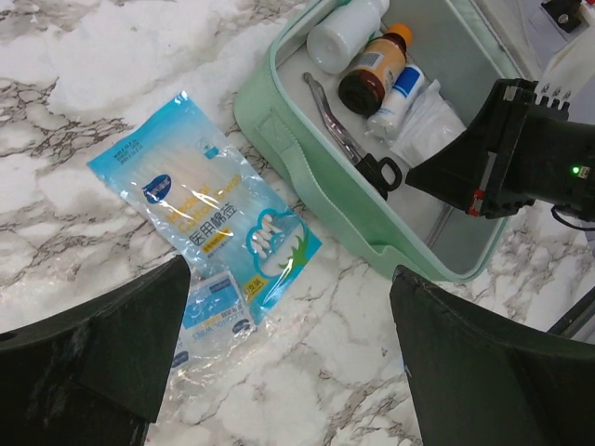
Operator: sideways move needed to align with the brown bottle located at x=366, y=84?
Robot: right by 6.7 cm
Operator: Is the white bottle located at x=383, y=124 left or right of the gripper, and by how much?
Robot: right by 8.7 cm
Operator: Estimate the distance between the camera and the white bottle located at x=383, y=124.
Robot: 34.9 cm
Operator: How far should the end effector advance along its axis to be level with the brown bottle located at x=366, y=84?
Robot: 22.9 cm
